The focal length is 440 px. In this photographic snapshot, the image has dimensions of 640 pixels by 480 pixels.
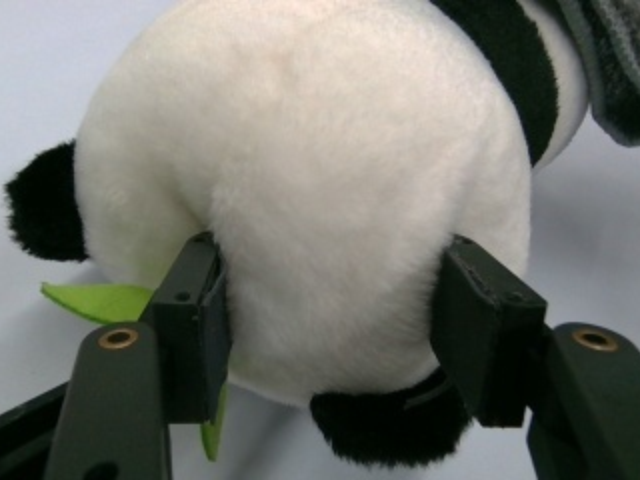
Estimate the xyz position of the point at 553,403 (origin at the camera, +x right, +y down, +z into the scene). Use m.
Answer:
(0.035, 0.025, 0.068)

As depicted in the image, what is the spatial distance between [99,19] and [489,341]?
300 millimetres

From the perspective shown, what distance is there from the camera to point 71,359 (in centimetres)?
13.9

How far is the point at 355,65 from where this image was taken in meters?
0.08

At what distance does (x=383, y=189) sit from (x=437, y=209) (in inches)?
0.48

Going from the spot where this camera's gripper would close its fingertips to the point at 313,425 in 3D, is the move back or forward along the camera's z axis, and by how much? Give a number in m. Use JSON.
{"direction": "forward", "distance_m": 0.038}

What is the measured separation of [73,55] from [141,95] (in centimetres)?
19.4

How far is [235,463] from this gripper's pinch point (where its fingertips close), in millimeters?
73

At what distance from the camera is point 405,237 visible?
0.09 m

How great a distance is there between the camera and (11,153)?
182mm

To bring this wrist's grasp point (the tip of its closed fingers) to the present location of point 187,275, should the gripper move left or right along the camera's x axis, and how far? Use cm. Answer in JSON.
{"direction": "left", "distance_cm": 2.6}

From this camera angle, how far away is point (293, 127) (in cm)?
8.2

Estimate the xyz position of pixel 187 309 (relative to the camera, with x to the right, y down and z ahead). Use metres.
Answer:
(-0.022, 0.011, 0.070)

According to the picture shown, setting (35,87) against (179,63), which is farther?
(35,87)

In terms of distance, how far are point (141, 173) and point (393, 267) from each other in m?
0.06

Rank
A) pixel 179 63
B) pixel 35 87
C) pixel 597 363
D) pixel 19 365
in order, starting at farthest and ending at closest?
pixel 35 87
pixel 19 365
pixel 179 63
pixel 597 363

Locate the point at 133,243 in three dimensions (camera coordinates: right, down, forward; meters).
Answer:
(-0.046, 0.001, 0.105)

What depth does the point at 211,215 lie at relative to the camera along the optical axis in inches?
3.66

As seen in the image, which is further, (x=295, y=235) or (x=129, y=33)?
(x=129, y=33)

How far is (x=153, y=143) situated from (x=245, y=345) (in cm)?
4.9

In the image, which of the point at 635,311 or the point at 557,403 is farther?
the point at 635,311

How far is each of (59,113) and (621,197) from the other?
0.36m

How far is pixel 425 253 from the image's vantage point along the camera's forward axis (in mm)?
88

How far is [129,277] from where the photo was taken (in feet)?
0.38

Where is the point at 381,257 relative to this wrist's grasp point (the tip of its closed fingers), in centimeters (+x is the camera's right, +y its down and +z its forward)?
(1.0, -0.4, -2.8)

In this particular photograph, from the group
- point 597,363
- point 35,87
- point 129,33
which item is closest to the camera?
point 597,363

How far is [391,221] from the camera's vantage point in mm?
85
